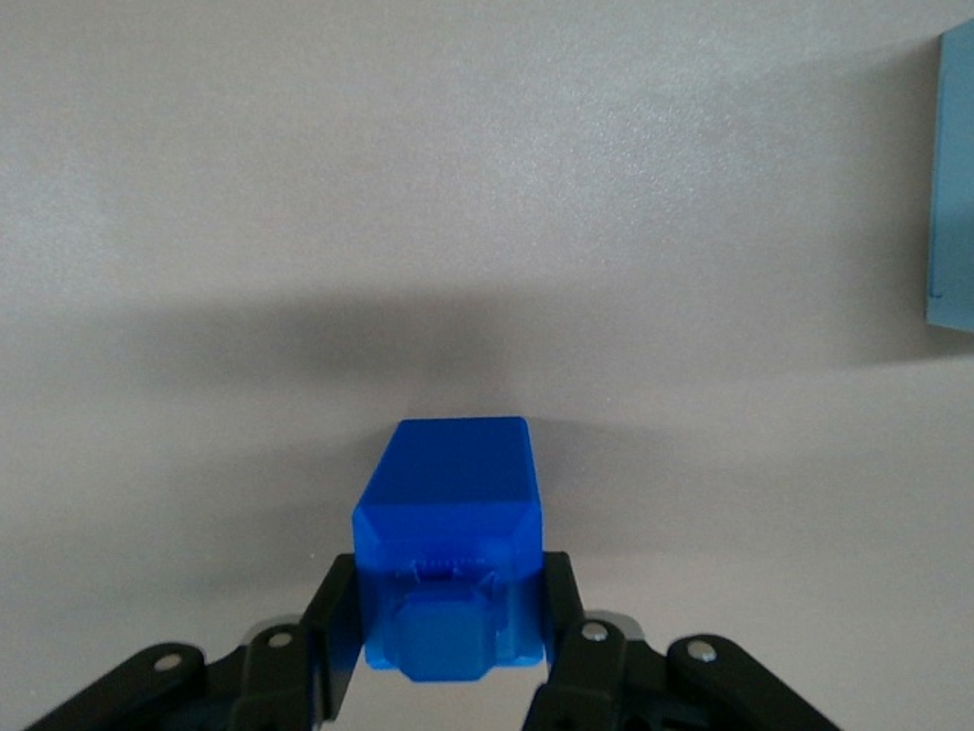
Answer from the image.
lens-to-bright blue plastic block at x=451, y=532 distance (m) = 0.141
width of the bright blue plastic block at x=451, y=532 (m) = 0.045
